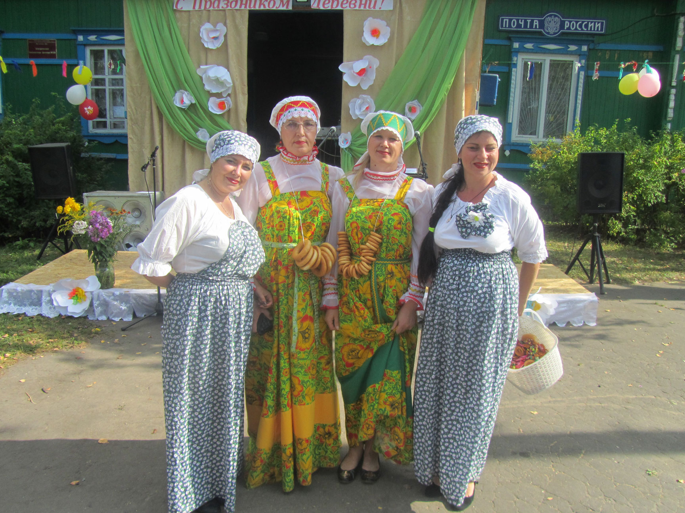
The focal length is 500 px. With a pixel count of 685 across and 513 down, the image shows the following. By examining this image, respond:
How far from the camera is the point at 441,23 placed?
5820 mm

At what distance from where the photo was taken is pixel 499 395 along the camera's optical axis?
229cm

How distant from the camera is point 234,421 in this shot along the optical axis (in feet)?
7.47

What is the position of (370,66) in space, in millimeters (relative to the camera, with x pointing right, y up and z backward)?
(334, 2244, -5938)

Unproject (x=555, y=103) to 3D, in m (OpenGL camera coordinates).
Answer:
(4.01, 2.88, -9.46)

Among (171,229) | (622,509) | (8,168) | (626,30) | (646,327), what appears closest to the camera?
(171,229)

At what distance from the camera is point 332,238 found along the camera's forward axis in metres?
2.50

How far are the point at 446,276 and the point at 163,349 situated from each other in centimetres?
128

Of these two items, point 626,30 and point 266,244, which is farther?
point 626,30

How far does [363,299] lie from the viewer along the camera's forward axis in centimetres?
242

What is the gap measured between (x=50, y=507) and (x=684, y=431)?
350 centimetres

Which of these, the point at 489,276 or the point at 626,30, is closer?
the point at 489,276

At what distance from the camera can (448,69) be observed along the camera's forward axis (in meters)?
5.87

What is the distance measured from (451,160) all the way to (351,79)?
159 cm

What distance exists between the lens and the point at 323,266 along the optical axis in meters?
2.35

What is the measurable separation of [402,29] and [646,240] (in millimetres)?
5202

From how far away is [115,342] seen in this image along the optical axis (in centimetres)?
430

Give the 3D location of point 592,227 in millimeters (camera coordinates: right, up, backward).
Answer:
(2881, 335, -5801)

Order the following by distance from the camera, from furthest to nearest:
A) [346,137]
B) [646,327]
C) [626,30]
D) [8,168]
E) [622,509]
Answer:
1. [626,30]
2. [8,168]
3. [346,137]
4. [646,327]
5. [622,509]

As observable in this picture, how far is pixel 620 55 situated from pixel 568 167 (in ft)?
9.49

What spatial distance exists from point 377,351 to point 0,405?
2534mm

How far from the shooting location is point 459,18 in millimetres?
5789

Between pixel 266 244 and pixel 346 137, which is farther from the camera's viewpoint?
pixel 346 137
